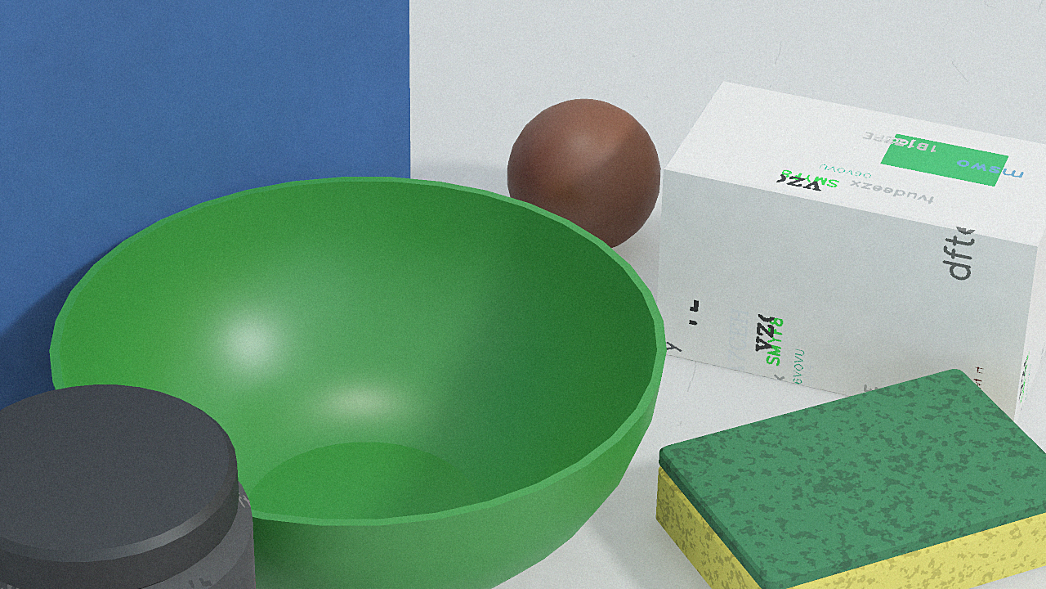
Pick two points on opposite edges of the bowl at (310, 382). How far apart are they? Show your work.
Real size ≈ 18.3 cm
Endpoints: (53, 382), (659, 382)
Apparent size = 659 − 53 = 606 px
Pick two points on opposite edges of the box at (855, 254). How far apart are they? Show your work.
Real size ≈ 9.8 cm
Endpoints: (828, 391), (883, 113)
Apparent size = √((883 − 828)² + (391 − 113)²) = 283 px
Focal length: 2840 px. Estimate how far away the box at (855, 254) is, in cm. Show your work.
Distance = focal length × real size / apparent size = 2840 × 9.8 / 283 = 98.3 cm
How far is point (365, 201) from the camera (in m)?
0.96
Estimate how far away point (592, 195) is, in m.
1.02
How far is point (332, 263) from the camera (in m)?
0.96
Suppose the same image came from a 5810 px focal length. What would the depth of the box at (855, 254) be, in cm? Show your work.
Distance = focal length × real size / apparent size = 5810 × 9.8 / 283 = 201.2 cm
